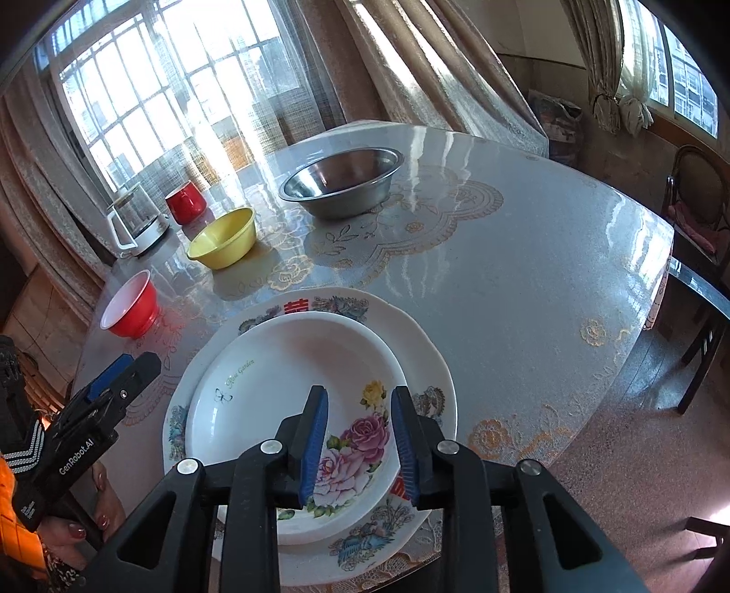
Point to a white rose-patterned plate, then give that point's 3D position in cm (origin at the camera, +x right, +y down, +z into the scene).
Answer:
(283, 388), at (-5.4, 5.0, 19.3)

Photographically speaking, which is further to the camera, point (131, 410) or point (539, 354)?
point (131, 410)

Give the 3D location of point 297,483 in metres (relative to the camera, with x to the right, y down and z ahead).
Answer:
(-0.017, 0.046, 0.067)

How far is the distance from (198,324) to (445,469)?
0.313m

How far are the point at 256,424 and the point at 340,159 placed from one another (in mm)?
379

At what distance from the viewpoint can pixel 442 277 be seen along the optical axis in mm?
244

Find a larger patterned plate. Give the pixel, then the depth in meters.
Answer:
(424, 356), 0.155 meters

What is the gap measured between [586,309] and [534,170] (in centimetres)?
29.3

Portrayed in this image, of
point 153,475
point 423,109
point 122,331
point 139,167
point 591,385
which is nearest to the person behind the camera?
point 591,385

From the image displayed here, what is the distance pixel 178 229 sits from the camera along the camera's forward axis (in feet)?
1.854

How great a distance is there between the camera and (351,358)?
0.587 ft

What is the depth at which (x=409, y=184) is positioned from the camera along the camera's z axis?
37.5cm

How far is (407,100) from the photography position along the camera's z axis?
0.768 metres

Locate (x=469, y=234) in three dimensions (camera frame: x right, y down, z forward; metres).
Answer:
(0.117, -0.089, 0.274)

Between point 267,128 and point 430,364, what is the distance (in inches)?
45.94

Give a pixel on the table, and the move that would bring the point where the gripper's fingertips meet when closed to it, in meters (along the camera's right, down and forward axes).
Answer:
[525, 256], offset (0.161, -0.097, 0.106)

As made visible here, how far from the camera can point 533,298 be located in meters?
0.204

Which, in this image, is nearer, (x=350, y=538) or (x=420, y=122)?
(x=350, y=538)

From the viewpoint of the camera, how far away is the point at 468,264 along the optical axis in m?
0.247

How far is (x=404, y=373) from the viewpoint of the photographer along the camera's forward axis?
15.5cm
